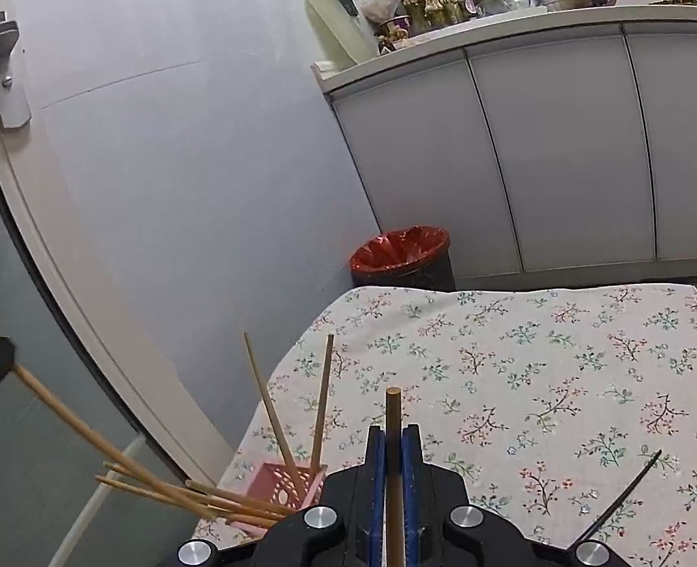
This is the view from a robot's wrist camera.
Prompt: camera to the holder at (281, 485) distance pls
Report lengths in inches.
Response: 13.7 in

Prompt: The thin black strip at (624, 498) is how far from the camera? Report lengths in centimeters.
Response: 25.0 cm

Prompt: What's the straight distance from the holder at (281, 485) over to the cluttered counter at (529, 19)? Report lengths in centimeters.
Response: 101.7 cm

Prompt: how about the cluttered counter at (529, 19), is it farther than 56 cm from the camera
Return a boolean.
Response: True

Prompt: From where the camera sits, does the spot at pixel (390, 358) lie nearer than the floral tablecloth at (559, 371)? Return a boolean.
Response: False

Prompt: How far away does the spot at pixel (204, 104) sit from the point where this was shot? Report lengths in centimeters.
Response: 70.7 cm

